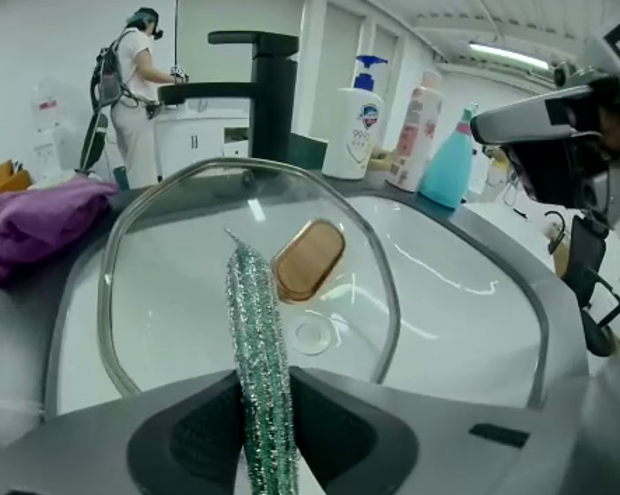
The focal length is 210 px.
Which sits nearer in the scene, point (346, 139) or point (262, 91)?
point (262, 91)

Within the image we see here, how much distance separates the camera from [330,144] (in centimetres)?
33.1

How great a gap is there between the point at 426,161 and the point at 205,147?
80.26 inches

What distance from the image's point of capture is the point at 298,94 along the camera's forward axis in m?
2.478

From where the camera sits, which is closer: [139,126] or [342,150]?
[342,150]

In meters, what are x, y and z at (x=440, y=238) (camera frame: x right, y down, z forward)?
(0.190, -0.015, 0.298)

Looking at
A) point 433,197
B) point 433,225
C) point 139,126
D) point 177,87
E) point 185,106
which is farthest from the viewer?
point 185,106

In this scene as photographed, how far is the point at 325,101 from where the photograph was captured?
9.028 feet

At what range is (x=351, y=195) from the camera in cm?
32.9

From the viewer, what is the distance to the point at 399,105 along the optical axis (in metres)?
3.475

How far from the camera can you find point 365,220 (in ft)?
0.925

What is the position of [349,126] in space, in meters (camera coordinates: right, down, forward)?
(0.064, -0.182, 0.305)

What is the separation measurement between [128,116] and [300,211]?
6.303 feet

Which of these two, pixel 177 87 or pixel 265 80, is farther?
pixel 265 80

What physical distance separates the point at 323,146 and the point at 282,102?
243.5 cm

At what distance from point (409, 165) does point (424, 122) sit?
0.256 ft

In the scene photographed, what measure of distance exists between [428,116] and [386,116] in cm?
401.2

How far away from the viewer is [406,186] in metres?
0.382

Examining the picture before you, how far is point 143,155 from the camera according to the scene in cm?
139.7

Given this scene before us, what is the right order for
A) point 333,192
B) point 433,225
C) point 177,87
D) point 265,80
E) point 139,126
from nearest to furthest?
point 177,87, point 265,80, point 333,192, point 433,225, point 139,126

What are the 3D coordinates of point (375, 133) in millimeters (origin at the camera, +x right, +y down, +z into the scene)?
(114, -189, 337)

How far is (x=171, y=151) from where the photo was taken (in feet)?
5.268

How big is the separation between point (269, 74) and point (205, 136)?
1998 mm
